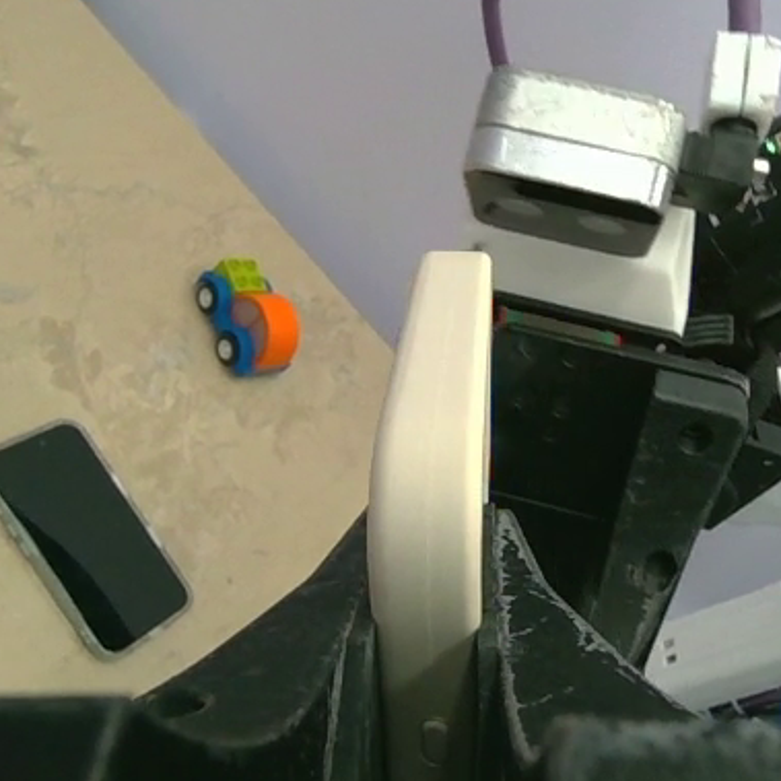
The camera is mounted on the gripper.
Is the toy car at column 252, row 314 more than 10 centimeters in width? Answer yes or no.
no
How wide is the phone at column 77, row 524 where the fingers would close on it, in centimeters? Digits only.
7.0
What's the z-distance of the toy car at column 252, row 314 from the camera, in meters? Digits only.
0.704
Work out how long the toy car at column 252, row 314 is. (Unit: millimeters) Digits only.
99
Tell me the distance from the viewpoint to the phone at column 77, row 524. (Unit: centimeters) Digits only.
55.5
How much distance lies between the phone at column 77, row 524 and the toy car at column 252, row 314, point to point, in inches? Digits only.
8.6
